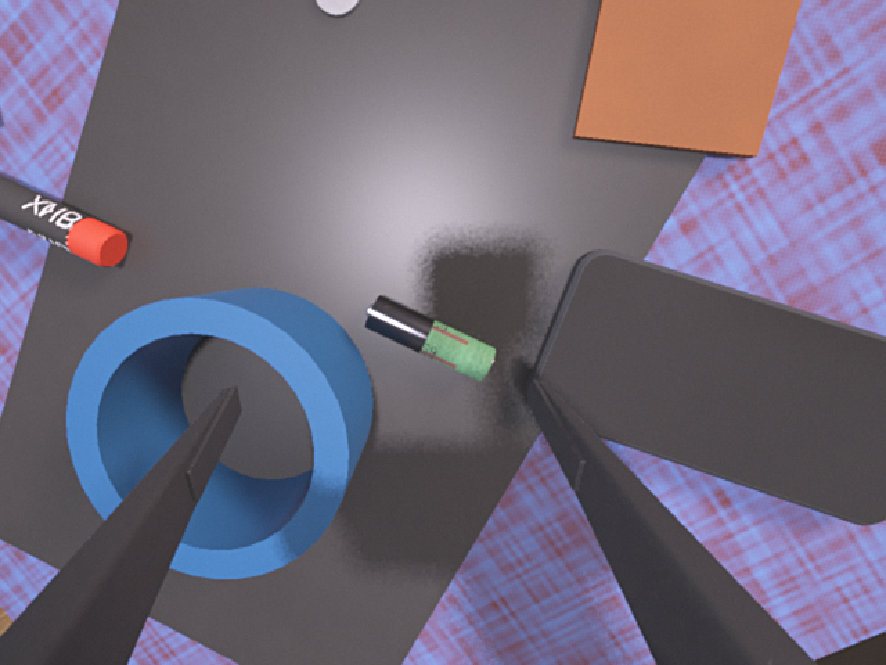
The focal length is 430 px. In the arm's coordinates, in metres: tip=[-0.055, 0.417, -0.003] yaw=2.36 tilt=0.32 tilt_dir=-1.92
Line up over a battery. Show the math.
Battery: pixel (429, 338)
Spot straight below the gripper: (404, 350)
Error right in the image ~ 0.011 m
Error up in the image ~ 0.008 m
Image right, in the arm's axes = (cos(yaw), sin(yaw)) = (cos(2.36), sin(2.36)) = (-0.710, 0.704)
Image up, in the arm's axes = (-sin(yaw), cos(yaw)) = (-0.704, -0.710)
Move = error right * image right + error up * image up = 0.011 * (-0.710, 0.704) + 0.008 * (-0.704, -0.710) = (-0.013, 0.002) m
New position = tip + move = (-0.055, 0.417) + (-0.013, 0.002) = (-0.068, 0.419) m
Length of the move = sqrt((-0.013)**2 + 0.002**2) = 0.013 m
Lined up to begin with (within 0.02 m)? 0.013 < 0.02, so yes
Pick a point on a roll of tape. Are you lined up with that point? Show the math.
Roll of tape: pixel (150, 416)
Spot straight below the gripper: (404, 350)
Error right in the image ~ -0.101 m
Error up in the image ~ -0.023 m
Image right, in the arm's axes = (cos(yaw), sin(yaw)) = (cos(2.36), sin(2.36)) = (-0.710, 0.704)
Image up, in the arm's axes = (-sin(yaw), cos(yaw)) = (-0.704, -0.710)
Move = error right * image right + error up * image up = -0.101 * (-0.710, 0.704) + (-0.023) * (-0.704, -0.710) = (0.088, -0.055) m
New position = tip + move = (-0.055, 0.417) + (0.088, -0.055) = (0.033, 0.362) m
Length of the move = sqrt(0.088**2 + (-0.055)**2) = 0.104 m
Lined up (within 0.02 m)? 0.104 >= 0.02, so no
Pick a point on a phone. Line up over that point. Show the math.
Phone: pixel (748, 387)
Spot straight below the gripper: (404, 350)
Error right in the image ~ 0.127 m
Error up in the image ~ -0.011 m
Image right, in the arm's axes = (cos(yaw), sin(yaw)) = (cos(2.36), sin(2.36)) = (-0.710, 0.704)
Image up, in the arm's axes = (-sin(yaw), cos(yaw)) = (-0.704, -0.710)
Move = error right * image right + error up * image up = 0.127 * (-0.710, 0.704) + (-0.011) * (-0.704, -0.710) = (-0.082, 0.097) m
New position = tip + move = (-0.055, 0.417) + (-0.082, 0.097) = (-0.137, 0.514) m
Length of the move = sqrt((-0.082)**2 + 0.097**2) = 0.127 m
Lined up to begin with (within 0.02 m)? 0.127 >= 0.02, so no
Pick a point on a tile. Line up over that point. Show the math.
Tile: pixel (684, 74)
Spot straight below the gripper: (404, 350)
Error right in the image ~ 0.097 m
Error up in the image ~ 0.097 m
Image right, in the arm's axes = (cos(yaw), sin(yaw)) = (cos(2.36), sin(2.36)) = (-0.710, 0.704)
Image up, in the arm's axes = (-sin(yaw), cos(yaw)) = (-0.704, -0.710)
Move = error right * image right + error up * image up = 0.097 * (-0.710, 0.704) + 0.097 * (-0.704, -0.710) = (-0.137, -0.001) m
New position = tip + move = (-0.055, 0.417) + (-0.137, -0.001) = (-0.192, 0.416) m
Length of the move = sqrt((-0.137)**2 + (-0.001)**2) = 0.137 m
Lined up to begin with (within 0.02 m)? 0.137 >= 0.02, so no
